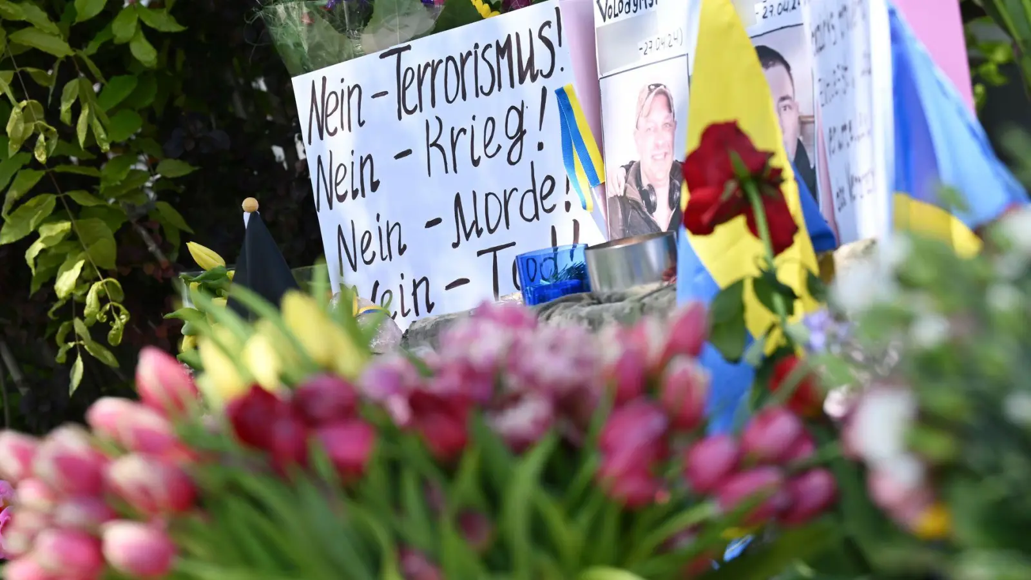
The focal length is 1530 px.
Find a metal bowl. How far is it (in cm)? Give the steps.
Pixel: (630, 261)
Edge pixels: (587, 274), (675, 247)
Size in pixels = √((675 - 587)² + (274 - 247)²) = 92 px
Physical size ≈ 8.5 cm
Distance = focal length × physical size / size in pixels = 1530 × 8.5 / 92 = 141.4 cm
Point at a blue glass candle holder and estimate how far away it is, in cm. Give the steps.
Pixel: (553, 272)
Edge pixels: (520, 283), (586, 263)
Size in pixels = √((586 - 520)² + (283 - 263)²) = 69 px
Physical size ≈ 7.1 cm
Distance = focal length × physical size / size in pixels = 1530 × 7.1 / 69 = 157.4 cm
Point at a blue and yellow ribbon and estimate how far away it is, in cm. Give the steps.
Pixel: (580, 147)
Edge pixels: (565, 86), (593, 209)
Size in pixels = √((593 - 565)² + (209 - 86)²) = 126 px
Physical size ≈ 14.5 cm
Distance = focal length × physical size / size in pixels = 1530 × 14.5 / 126 = 176.1 cm
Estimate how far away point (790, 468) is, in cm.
97.5
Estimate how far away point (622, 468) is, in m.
0.936
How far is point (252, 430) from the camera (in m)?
0.958
